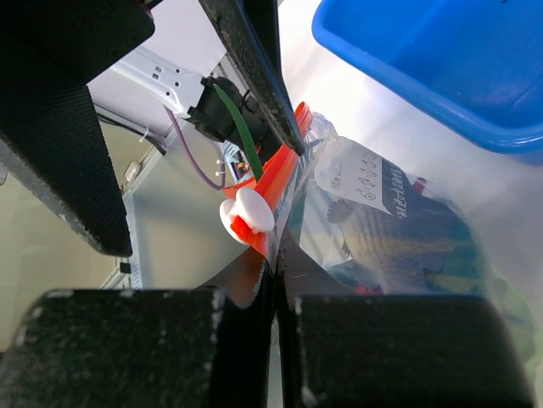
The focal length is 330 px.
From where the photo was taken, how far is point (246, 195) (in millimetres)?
114

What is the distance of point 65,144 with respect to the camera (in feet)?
0.373

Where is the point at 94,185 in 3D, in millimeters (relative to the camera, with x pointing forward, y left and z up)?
(117, 64, 7)

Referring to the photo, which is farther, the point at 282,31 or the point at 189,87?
the point at 282,31

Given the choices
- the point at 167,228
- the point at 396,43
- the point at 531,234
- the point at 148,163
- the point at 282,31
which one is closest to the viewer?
the point at 531,234

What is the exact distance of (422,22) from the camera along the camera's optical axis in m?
0.425

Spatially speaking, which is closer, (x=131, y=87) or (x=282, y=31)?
(x=282, y=31)

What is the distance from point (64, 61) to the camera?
0.133 m

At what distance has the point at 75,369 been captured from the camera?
33mm

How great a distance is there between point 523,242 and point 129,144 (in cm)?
91.6

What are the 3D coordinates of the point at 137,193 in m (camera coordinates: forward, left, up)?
(0.926, 0.387, 0.036)

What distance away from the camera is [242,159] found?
61.7 centimetres

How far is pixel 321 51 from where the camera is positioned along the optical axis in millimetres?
560

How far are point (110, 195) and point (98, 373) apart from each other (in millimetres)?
103

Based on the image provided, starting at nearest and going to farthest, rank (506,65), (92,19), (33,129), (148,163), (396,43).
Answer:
(33,129)
(92,19)
(506,65)
(396,43)
(148,163)

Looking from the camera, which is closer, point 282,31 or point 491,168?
point 491,168

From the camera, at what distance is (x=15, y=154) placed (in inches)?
3.70

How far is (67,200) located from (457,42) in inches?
17.41

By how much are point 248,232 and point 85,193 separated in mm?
57

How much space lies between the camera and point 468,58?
0.373 metres

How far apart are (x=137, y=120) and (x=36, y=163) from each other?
0.830 meters

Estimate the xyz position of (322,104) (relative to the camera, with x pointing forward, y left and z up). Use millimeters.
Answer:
(521, -74, 159)

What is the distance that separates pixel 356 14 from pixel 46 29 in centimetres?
36.4
